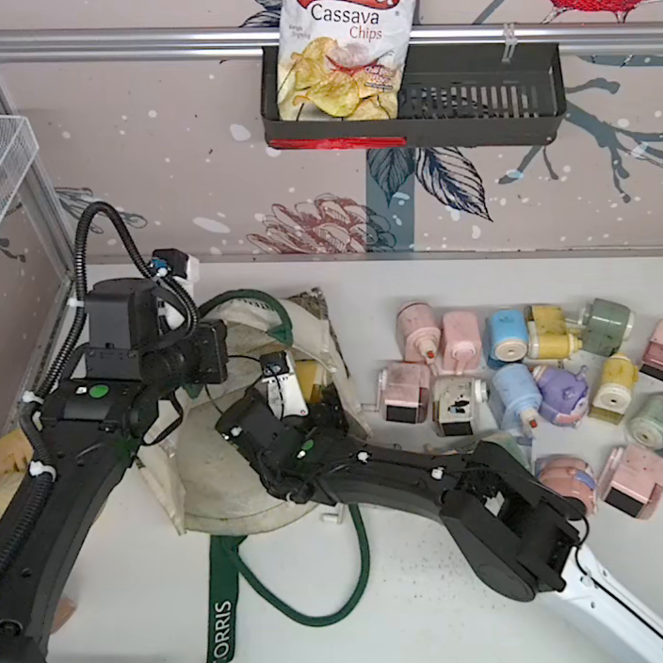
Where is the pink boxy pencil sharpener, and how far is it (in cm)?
(638, 480), 89.8 cm
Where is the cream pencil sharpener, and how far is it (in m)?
(460, 402), 0.977 m
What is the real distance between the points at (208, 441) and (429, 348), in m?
0.354
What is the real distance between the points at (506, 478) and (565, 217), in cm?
70.1
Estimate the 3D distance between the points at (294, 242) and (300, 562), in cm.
59.3
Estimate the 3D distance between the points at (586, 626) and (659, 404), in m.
0.428
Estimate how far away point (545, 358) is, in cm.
107.5
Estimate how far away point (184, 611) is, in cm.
83.9
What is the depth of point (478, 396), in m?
0.991
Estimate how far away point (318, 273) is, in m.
1.268
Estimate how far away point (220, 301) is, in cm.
89.1
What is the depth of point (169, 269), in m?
0.715
